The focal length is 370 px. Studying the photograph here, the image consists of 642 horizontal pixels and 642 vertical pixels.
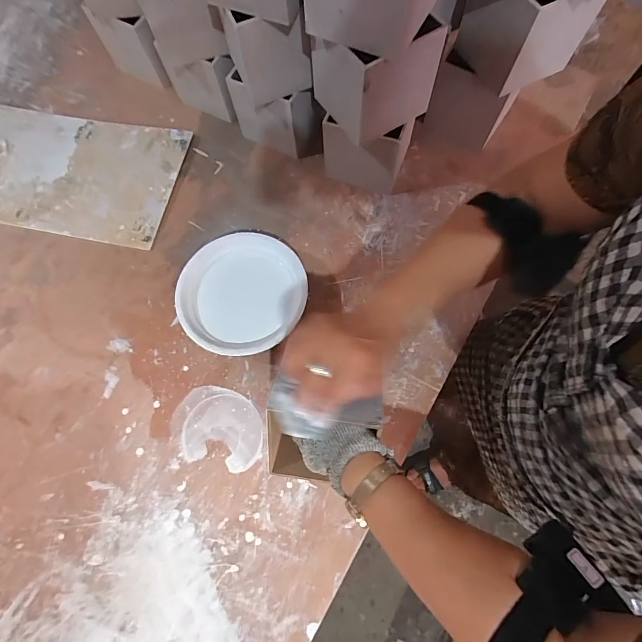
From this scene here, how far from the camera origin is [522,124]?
0.62 m

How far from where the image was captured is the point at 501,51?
467 mm

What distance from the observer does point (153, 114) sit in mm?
677

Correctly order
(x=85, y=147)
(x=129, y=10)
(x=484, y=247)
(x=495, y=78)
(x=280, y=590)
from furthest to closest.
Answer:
1. (x=85, y=147)
2. (x=129, y=10)
3. (x=495, y=78)
4. (x=280, y=590)
5. (x=484, y=247)

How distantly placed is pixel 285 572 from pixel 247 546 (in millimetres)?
54

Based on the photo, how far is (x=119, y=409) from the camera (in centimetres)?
50.1

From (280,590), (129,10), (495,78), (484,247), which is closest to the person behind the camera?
(484,247)

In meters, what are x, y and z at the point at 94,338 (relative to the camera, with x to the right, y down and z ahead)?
(-0.329, 0.026, 0.535)

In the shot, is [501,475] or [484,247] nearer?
[484,247]

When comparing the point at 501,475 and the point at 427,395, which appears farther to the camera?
the point at 501,475

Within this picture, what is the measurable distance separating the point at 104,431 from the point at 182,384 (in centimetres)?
11.7

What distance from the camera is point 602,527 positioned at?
31.9 cm

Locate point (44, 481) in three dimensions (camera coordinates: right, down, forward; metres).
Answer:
(-0.358, 0.208, 0.475)

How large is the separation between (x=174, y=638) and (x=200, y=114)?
76.7cm

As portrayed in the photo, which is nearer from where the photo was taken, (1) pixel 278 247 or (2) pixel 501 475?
(1) pixel 278 247

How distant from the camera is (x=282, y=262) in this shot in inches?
20.24

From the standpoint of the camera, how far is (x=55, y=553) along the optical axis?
44.8cm

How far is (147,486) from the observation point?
1.533ft

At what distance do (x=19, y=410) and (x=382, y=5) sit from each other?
0.65m

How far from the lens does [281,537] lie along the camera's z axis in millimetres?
444

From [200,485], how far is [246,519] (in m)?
0.07

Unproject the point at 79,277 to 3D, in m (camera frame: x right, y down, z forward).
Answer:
(-0.373, -0.066, 0.570)

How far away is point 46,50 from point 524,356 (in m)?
1.01
